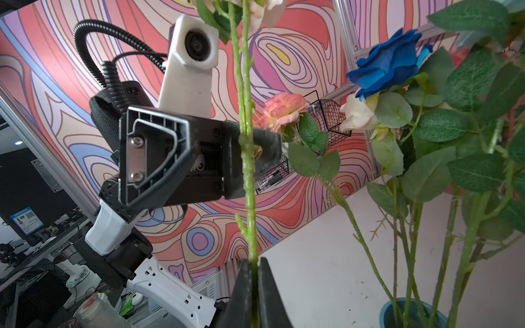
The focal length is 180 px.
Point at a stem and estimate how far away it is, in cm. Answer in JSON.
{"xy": [434, 310], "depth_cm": 20.9}
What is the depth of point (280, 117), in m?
0.27
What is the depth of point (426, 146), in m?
0.19
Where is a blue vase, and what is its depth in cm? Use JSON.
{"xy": [387, 316], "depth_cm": 23.9}
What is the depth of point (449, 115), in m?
0.17
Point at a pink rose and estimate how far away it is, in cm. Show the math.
Location: (285, 106)
Edge pixels: (260, 122), (302, 97)
Span in pixels = √((302 − 260)² + (122 − 97)²) = 49 px
Physical span ≈ 7.2 cm
Distance from the camera = focal length × physical span / span in pixels = 180 × 7.2 / 49 = 26.4 cm
